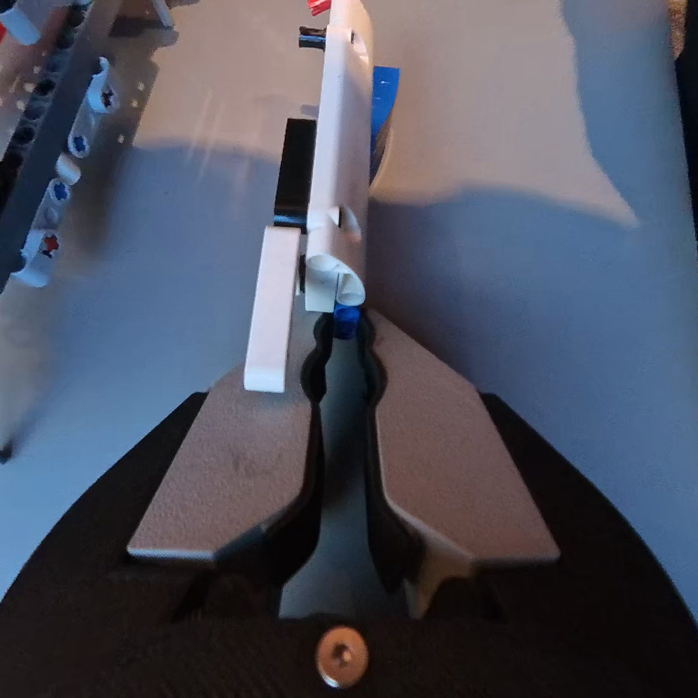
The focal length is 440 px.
Say the depth of the grey table @ (531,113). In inches, please. Reply in plain English. -> The grey table @ (531,113) is at a depth of 7.6 in.
From where this photo was taken, how far away is the blue pin @ (346,319), in inches? Reply in plain English. -> From the viewpoint of this photo, the blue pin @ (346,319) is 4.8 in away.
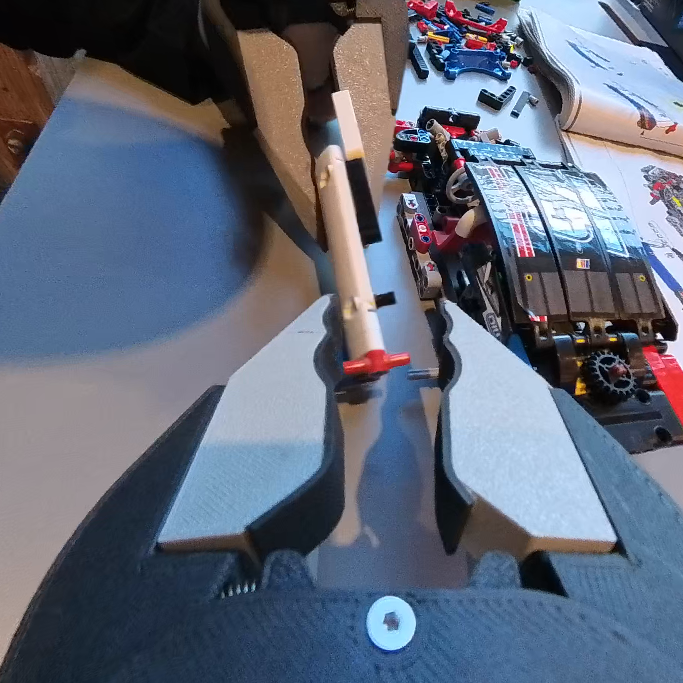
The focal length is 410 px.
Say the depth of the tabletop @ (61,330). In inches, please. Reply in plain English. -> The tabletop @ (61,330) is at a depth of 7.5 in.
From where this photo was taken, how far away is the long beam assembly @ (350,245), in inches? Reply in plain English. -> From the viewpoint of this photo, the long beam assembly @ (350,245) is 6.6 in away.
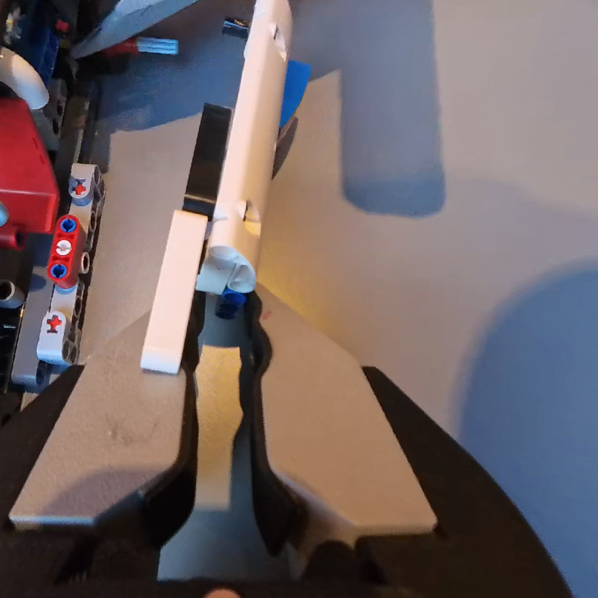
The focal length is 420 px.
Say the depth of the grey table @ (483,204). In inches, please. Reply in plain English. -> The grey table @ (483,204) is at a depth of 7.4 in.
From where this photo was taken, how far away is the spot at pixel (140,301), in inches? Reply in plain English. -> From the viewpoint of this photo, the spot at pixel (140,301) is 5.8 in away.
